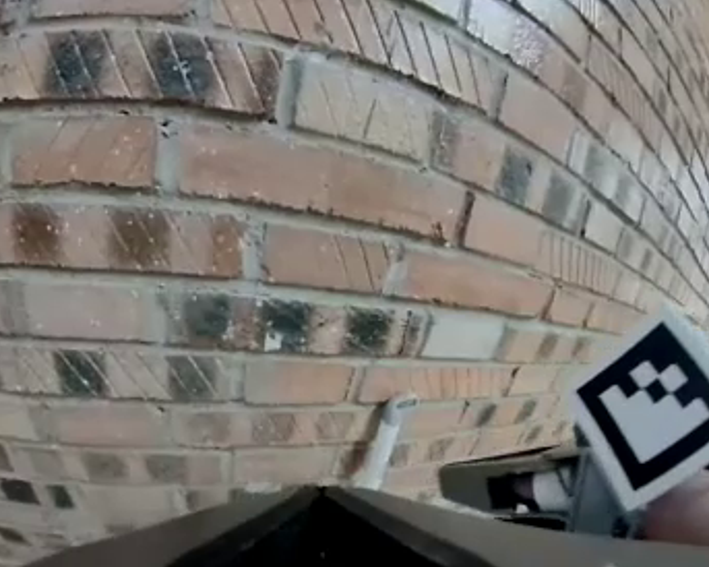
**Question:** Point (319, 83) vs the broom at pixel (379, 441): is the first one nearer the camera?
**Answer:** yes

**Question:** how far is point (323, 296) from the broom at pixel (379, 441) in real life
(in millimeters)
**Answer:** 188 mm

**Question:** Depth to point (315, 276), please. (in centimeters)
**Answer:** 25.8 cm

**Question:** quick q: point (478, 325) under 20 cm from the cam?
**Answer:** no

